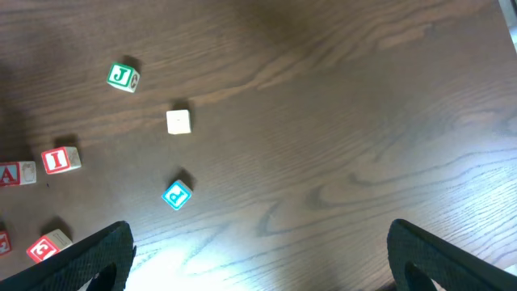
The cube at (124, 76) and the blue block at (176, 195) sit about seven inches from each other.
